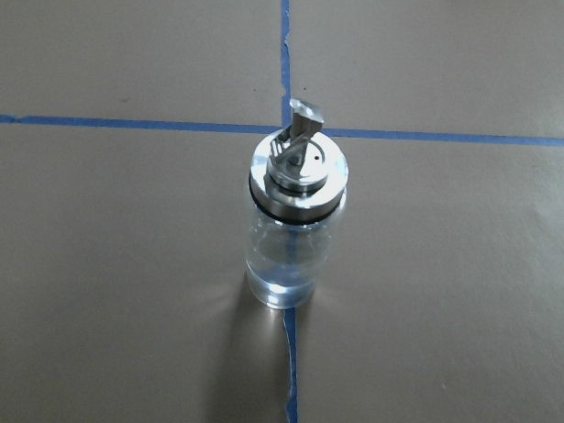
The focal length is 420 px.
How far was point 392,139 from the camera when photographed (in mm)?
444

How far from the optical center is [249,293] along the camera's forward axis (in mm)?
357

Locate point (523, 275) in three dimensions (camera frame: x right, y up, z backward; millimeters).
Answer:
(221, -59, -386)

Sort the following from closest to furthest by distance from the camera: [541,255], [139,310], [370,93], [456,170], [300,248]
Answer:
1. [300,248]
2. [139,310]
3. [541,255]
4. [456,170]
5. [370,93]

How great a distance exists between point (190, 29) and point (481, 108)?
344 millimetres

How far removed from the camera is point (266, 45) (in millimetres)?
489

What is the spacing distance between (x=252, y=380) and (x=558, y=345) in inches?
10.30

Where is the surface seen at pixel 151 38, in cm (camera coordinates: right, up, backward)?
(-14.7, 19.6, -47.9)

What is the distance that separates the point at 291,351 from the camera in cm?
33.9

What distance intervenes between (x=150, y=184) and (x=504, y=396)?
1.152ft

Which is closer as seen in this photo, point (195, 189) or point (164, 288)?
point (164, 288)

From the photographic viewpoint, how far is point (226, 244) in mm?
375

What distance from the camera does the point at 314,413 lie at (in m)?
0.32

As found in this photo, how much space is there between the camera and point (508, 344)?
356 millimetres

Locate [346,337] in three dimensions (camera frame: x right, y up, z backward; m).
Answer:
(0.053, -0.103, -0.347)

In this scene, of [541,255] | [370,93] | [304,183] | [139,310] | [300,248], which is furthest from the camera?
[370,93]

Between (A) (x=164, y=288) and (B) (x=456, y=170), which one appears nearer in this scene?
(A) (x=164, y=288)

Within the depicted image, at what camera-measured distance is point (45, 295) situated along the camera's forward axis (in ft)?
1.12

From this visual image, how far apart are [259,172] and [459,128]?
12.77 inches

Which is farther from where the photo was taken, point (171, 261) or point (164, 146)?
point (164, 146)

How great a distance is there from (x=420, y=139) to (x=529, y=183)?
0.12 meters

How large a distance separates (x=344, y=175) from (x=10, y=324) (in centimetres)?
28.6

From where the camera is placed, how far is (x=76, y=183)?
39.0cm
